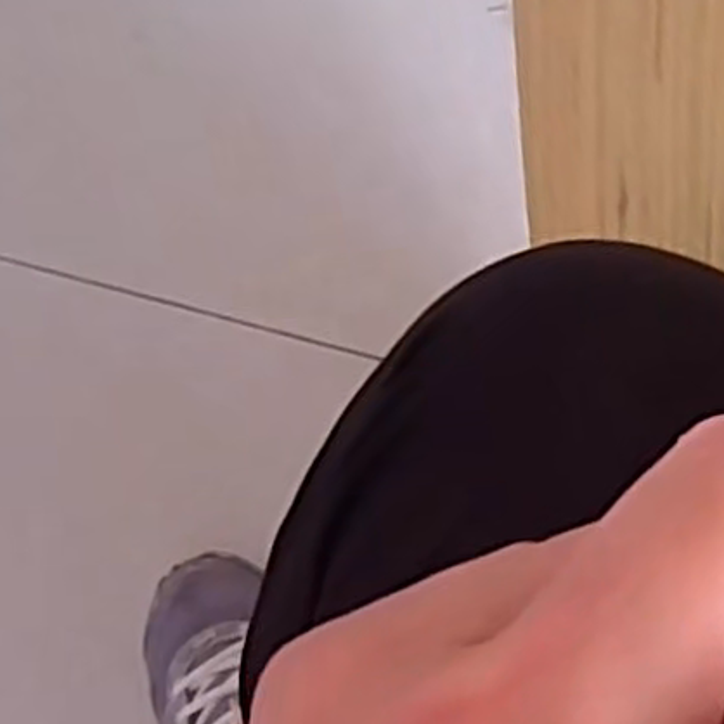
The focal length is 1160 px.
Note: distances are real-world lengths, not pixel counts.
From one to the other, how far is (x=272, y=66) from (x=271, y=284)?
0.15m

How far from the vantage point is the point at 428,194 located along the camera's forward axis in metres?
0.74

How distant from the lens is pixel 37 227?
2.591 ft

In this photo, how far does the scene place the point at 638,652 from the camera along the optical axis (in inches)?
4.43

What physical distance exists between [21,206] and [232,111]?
155 mm

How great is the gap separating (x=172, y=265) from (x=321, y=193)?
0.11 meters

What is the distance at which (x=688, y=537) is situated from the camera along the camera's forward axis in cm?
11.8

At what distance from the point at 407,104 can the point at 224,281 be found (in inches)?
6.63

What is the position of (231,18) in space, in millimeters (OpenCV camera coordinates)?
(-89, -236, 807)

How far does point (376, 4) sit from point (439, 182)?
142 millimetres

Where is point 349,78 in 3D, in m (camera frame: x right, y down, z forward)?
(-0.008, -0.189, 0.782)

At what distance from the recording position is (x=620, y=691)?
11.0cm

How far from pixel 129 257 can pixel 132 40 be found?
15.2 centimetres

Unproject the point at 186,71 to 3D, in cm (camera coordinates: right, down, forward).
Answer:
(-11.9, -19.8, 80.4)

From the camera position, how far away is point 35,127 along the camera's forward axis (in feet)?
2.62

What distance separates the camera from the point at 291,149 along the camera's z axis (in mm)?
782

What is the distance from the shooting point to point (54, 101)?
80.2 cm

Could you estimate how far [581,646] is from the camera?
0.369 ft
